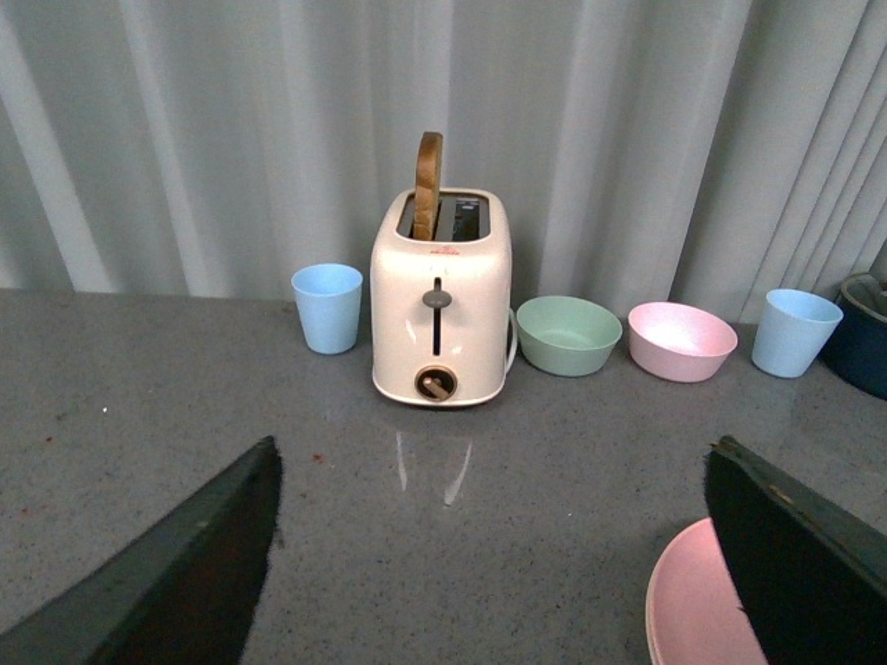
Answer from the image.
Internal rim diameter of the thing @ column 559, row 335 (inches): 4.6
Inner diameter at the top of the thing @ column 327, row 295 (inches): 3.0
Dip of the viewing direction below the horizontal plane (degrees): 30
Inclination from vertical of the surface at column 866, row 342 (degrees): 2
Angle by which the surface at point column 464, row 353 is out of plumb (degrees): 1
